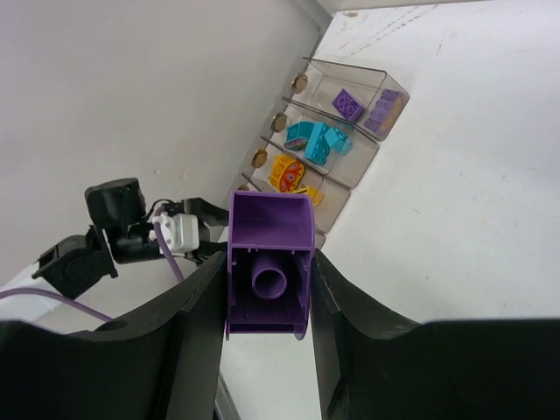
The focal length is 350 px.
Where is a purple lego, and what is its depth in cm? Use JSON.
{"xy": [271, 245], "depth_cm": 12.8}
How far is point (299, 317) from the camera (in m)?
0.14
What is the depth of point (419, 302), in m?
0.38
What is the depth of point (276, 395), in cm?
50.6
